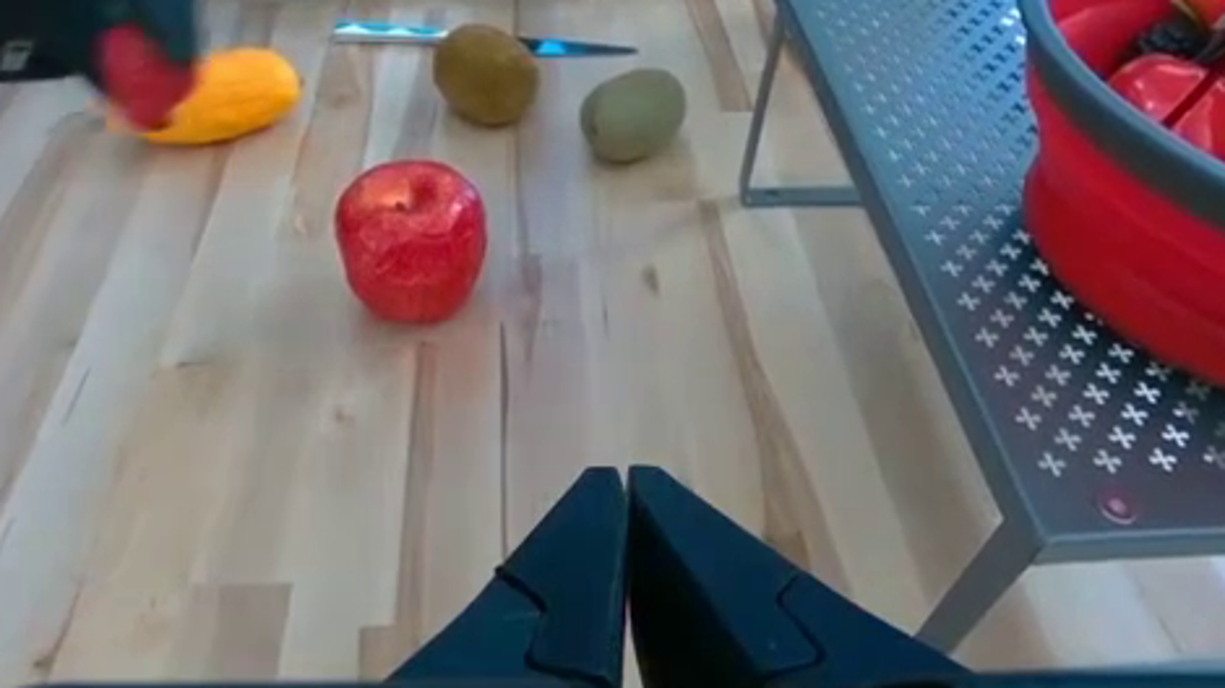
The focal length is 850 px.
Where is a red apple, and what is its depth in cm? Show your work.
Position in the image: (413, 207)
Edges: (411, 162), (411, 321)
Span in the image = 321 - 162 = 159 px
Real span: about 7.8 cm
Distance = focal length * real span / span in the image = 850 * 7.8 / 159 = 41.7 cm
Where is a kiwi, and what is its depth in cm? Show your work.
Position in the image: (488, 71)
Edges: (435, 50), (533, 99)
Span in the image = sqrt((533 - 435)^2 + (99 - 50)^2) = 110 px
Real span: about 7.2 cm
Distance = focal length * real span / span in the image = 850 * 7.2 / 110 = 55.6 cm
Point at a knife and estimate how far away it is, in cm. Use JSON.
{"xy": [353, 32], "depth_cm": 64.7}
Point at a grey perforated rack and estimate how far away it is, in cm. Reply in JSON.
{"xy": [1142, 467], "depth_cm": 23.1}
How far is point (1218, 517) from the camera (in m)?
0.221
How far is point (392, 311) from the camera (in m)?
0.424
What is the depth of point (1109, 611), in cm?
34.7
